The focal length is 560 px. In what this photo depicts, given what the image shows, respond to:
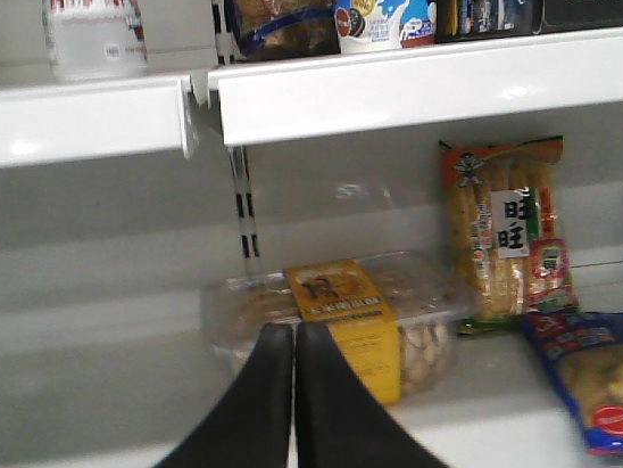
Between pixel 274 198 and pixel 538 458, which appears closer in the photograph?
pixel 538 458

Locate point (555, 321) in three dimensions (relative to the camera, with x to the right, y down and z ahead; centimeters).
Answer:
(23.3, 8.4, 55.1)

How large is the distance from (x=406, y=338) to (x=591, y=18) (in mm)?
275

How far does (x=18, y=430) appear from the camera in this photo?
1.708ft

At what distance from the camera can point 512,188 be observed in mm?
598

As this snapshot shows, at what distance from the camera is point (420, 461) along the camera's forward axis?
0.07m

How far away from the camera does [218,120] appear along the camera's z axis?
255 millimetres

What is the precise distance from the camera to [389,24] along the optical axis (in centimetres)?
36.5

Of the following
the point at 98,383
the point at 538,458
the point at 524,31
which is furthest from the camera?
the point at 98,383

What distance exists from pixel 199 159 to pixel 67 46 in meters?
0.33

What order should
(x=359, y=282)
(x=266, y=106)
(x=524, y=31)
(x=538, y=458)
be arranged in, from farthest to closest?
(x=359, y=282), (x=538, y=458), (x=524, y=31), (x=266, y=106)

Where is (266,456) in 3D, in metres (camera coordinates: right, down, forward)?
(-0.006, 0.027, 0.070)

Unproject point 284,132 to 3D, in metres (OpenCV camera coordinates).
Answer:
(-0.011, -0.043, 0.237)

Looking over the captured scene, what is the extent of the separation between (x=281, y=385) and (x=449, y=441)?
403 millimetres

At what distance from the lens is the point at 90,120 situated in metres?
0.26

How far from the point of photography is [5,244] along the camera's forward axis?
0.63 meters

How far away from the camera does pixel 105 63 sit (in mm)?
295

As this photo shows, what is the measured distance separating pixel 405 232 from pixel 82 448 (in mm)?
401

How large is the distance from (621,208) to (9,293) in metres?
0.72

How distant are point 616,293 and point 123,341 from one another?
575 millimetres

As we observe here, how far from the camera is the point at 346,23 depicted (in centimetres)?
37.9

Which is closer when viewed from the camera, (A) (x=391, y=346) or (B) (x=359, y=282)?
(A) (x=391, y=346)
